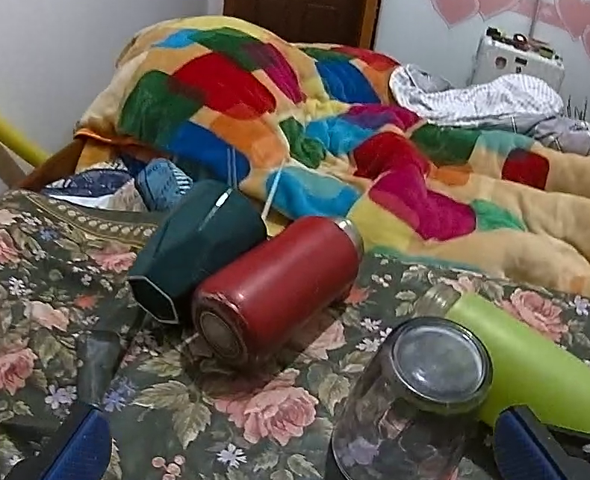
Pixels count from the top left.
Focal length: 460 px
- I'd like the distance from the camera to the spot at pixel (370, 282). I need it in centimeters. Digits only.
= 35.2
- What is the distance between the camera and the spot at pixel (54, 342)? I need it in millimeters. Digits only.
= 325
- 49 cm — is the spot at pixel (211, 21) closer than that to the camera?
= No.
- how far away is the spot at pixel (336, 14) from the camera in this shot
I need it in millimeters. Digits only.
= 2486
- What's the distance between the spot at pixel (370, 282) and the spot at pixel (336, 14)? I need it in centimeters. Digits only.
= 254.3
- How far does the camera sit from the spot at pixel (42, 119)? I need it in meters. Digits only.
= 1.397
